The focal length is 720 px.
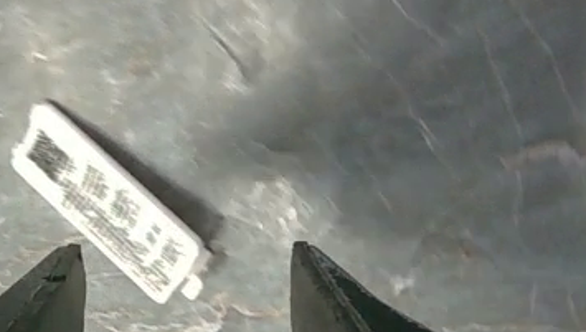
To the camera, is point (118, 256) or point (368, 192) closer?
point (368, 192)

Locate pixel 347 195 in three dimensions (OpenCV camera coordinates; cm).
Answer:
(1.1, 0.7, 16.1)

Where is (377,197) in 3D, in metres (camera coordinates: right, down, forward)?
(0.018, 0.007, 0.159)

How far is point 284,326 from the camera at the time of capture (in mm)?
180

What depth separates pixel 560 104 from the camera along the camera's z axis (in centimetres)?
14.1

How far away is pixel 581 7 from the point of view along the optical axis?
134 mm

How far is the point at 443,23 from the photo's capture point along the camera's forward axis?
141 mm

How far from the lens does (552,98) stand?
5.57 inches

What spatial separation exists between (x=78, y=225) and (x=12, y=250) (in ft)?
0.09

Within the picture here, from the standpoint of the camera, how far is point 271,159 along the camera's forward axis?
0.535 feet

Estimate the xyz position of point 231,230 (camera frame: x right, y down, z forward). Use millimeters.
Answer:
(-15, 16, 174)

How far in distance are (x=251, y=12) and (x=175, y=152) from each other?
40mm

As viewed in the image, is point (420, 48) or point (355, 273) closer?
point (420, 48)

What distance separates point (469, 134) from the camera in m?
0.15

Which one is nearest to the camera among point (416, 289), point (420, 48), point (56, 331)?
point (56, 331)

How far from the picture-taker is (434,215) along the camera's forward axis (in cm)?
15.7

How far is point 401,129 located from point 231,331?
0.236 feet

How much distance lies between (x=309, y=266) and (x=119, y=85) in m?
0.07

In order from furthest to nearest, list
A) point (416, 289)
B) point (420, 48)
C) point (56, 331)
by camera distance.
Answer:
point (416, 289)
point (420, 48)
point (56, 331)

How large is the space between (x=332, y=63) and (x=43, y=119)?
76mm

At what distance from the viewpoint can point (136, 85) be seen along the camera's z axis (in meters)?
0.17

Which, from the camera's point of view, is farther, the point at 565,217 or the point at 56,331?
the point at 565,217

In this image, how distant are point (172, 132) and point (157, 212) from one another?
20 millimetres
